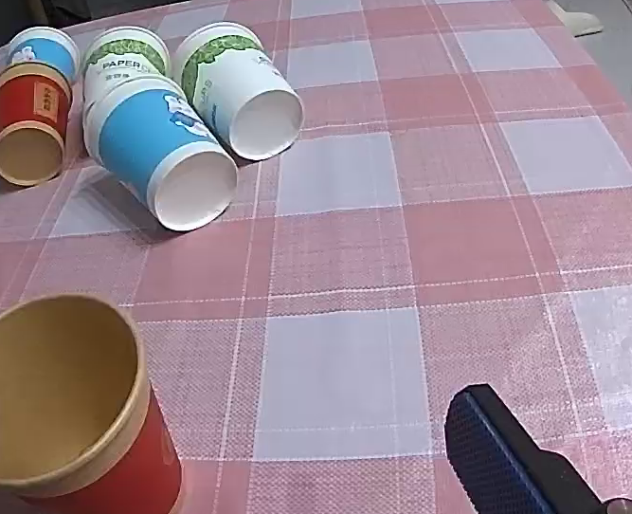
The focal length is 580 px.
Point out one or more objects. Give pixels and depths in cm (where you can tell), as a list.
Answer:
- pink-and-white checked tablecloth (383, 245): 30.4 cm
- red paper cup (89, 439)
- blue cup (160, 155): 29.9 cm

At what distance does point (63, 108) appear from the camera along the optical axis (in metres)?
0.400

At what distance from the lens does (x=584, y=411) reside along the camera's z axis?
22.0 cm

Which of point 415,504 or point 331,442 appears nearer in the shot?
point 415,504

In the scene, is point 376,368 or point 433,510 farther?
point 376,368

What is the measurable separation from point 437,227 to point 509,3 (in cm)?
34.2

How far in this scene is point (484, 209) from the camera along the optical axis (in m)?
0.314

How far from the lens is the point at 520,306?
26.4cm

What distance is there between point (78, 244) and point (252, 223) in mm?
111

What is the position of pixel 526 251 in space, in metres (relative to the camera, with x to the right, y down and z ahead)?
(0.109, -0.002, 0.288)

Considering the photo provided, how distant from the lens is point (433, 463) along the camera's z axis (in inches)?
8.49

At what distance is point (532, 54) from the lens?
438 mm

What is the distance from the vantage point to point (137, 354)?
0.162 meters

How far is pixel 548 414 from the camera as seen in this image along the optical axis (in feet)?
0.730

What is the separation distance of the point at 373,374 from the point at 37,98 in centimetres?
31.2

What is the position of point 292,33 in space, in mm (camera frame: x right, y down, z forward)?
(-18, -207, 515)

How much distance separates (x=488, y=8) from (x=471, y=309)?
1.234 feet
